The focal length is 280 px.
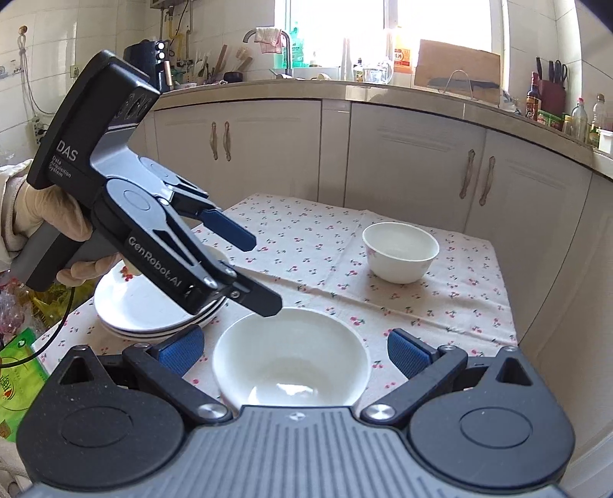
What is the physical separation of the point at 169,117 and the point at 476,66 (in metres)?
1.244

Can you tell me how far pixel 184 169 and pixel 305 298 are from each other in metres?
0.944

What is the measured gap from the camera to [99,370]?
2.54 inches

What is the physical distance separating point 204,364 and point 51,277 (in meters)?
0.171

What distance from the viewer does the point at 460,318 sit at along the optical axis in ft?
1.044

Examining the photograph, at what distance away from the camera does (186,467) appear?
0.037 m

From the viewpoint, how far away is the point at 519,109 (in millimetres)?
735

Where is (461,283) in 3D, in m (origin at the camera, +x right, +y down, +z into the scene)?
(0.246, 0.030, 0.376)

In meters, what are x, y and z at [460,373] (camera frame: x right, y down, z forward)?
(0.053, 0.036, 0.077)

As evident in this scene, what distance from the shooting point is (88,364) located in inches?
2.57

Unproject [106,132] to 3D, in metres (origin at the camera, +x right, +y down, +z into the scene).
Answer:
(-0.095, -0.066, 0.109)

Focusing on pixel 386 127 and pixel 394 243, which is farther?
pixel 386 127

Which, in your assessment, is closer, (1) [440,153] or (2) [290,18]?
(1) [440,153]

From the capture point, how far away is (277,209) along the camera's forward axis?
1.962 feet

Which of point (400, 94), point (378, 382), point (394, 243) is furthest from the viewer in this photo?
point (400, 94)

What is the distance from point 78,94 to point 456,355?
7.68 inches

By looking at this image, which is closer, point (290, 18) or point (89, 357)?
point (89, 357)

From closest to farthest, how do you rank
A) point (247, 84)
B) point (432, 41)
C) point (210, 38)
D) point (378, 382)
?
point (378, 382), point (247, 84), point (432, 41), point (210, 38)

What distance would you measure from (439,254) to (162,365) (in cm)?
47.2

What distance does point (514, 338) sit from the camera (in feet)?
0.899

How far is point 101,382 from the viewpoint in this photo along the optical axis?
2.27 inches

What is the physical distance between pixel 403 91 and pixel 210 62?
1.164 meters

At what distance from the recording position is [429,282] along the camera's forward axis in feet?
1.252
